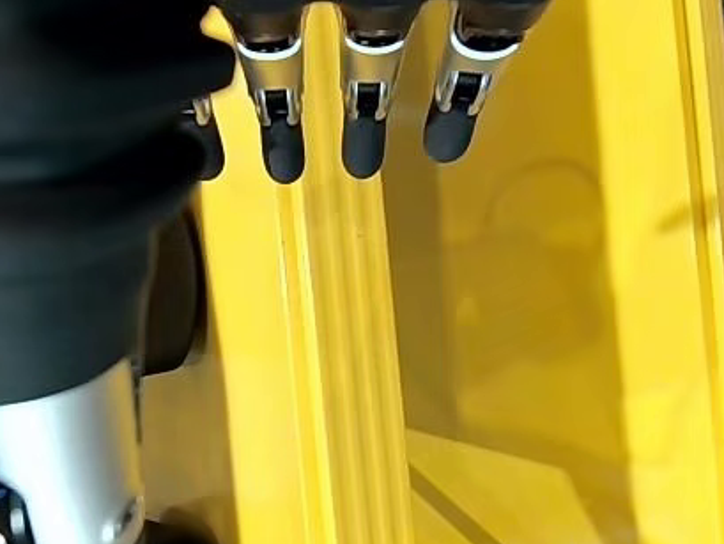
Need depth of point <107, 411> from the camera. Around 0.076 m
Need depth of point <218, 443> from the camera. Around 0.271 m
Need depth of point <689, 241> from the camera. Around 0.410 m
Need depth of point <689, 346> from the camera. Around 0.416 m
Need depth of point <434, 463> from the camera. Around 0.614 m
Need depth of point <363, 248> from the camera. Around 0.226 m
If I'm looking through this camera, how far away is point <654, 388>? Around 0.437 m
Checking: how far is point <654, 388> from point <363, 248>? Around 0.321 m
